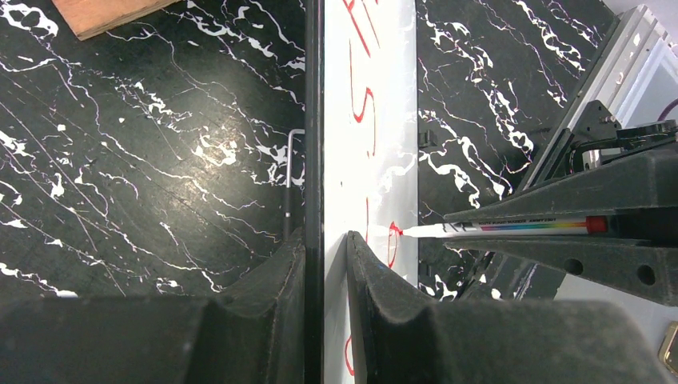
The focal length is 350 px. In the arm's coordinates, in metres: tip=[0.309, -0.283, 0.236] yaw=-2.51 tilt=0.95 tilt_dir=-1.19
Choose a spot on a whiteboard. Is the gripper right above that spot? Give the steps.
Whiteboard: at (370, 43)
Where the gripper would land: (261, 219)
Offset right in the image ≈ 0.034 m
Offset up in the image ≈ 0.103 m
Image right, in the arm's axes = (cos(yaw), sin(yaw)) = (cos(-2.51), sin(-2.51)) = (-0.807, -0.590)
Image up, in the arm's axes = (-sin(yaw), cos(yaw)) = (0.590, -0.807)
Move = offset right × image right + offset up × image up = 0.034 × (-0.807, -0.590) + 0.103 × (0.590, -0.807) = (0.033, -0.103) m
Target = tip + move = (0.309, -0.283) + (0.033, -0.103) = (0.342, -0.386) m
Length of the move = √(0.033² + (-0.103)²) = 0.108 m
Lined up (within 0.02 m)? 0.108 ≥ 0.02, so no
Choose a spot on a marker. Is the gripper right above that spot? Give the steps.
Marker: at (584, 226)
Where the gripper would land: (261, 219)
Offset right in the image ≈ 0.127 m
Offset up in the image ≈ 0.003 m
Image right, in the arm's axes = (cos(yaw), sin(yaw)) = (cos(-2.51), sin(-2.51)) = (-0.807, -0.590)
Image up, in the arm's axes = (-sin(yaw), cos(yaw)) = (0.590, -0.807)
Move = offset right × image right + offset up × image up = 0.127 × (-0.807, -0.590) + 0.003 × (0.590, -0.807) = (-0.101, -0.077) m
Target = tip + move = (0.309, -0.283) + (-0.101, -0.077) = (0.208, -0.360) m
Length of the move = √((-0.101)² + (-0.077)²) = 0.127 m
Lined up (within 0.02 m)? 0.127 ≥ 0.02, so no
